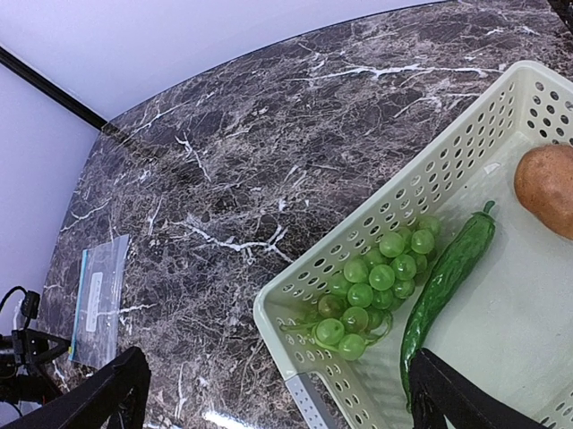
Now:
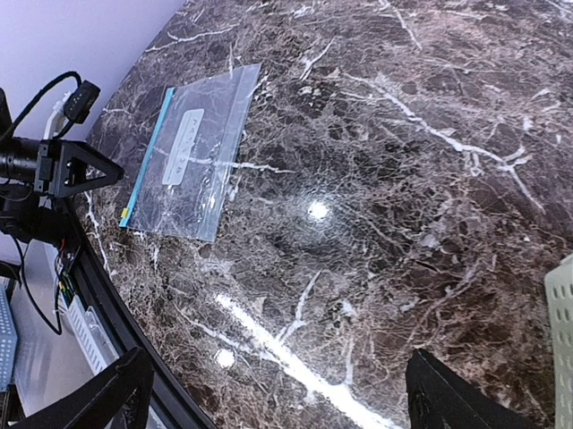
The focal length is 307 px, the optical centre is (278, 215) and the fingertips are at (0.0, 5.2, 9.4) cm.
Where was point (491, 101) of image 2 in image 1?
[255, 201]
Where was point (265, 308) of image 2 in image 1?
[164, 398]
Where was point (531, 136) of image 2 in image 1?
[285, 213]
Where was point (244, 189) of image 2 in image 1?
[134, 325]
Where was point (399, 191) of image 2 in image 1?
[209, 295]
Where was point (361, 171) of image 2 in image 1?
[188, 290]
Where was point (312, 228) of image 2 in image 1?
[172, 337]
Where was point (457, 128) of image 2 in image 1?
[235, 234]
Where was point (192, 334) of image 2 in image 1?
out of view
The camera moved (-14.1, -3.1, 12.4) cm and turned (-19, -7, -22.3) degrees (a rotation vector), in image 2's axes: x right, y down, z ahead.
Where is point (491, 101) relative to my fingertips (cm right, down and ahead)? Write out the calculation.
Match in image 1: (255, 201)
Lens distortion: too large to triangulate
Depth: about 21.2 cm
Right of the camera: about 18.7 cm
Down from the camera: about -10.0 cm
Offset = (right, down, depth) - fingertips = (18.7, -10.0, 21.2) - (0.0, 5.2, 9.4) = (18.7, -15.2, 11.8) cm
If I closed now, would that point be between the fingertips? no
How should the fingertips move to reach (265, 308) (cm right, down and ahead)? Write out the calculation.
Match in image 1: (164, 398)
Lens distortion: too large to triangulate
Depth: about 25.6 cm
Right of the camera: about -1.1 cm
Down from the camera: about 8.1 cm
Offset = (right, down, depth) - fingertips = (-1.1, 8.1, 25.6) - (0.0, 5.2, 9.4) = (-1.1, 2.9, 16.2) cm
If I closed now, would that point be between the fingertips? no
